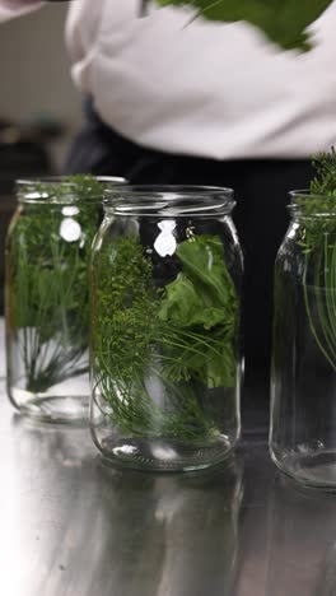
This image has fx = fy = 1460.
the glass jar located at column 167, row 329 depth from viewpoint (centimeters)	88.6
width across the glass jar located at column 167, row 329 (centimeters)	9.0
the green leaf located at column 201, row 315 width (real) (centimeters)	4.8
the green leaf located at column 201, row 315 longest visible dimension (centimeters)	9.3
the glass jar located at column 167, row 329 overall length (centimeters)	17.3
